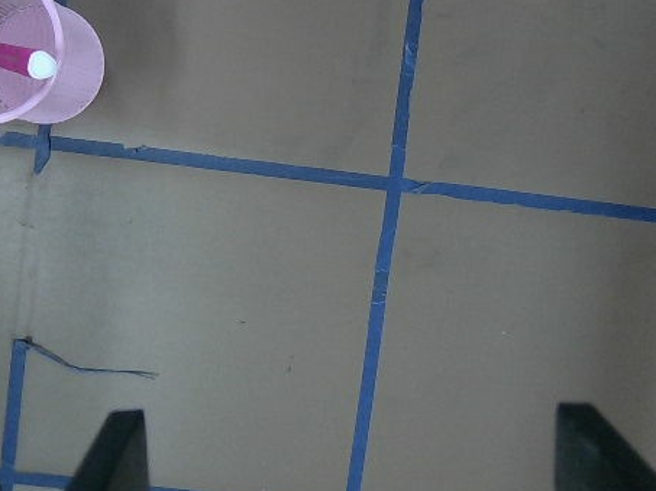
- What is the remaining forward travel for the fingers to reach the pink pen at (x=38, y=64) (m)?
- 0.197 m
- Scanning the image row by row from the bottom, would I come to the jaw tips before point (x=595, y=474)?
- no
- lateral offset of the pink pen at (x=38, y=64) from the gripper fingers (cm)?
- left 14.5 cm
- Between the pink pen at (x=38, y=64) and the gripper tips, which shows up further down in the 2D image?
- the gripper tips
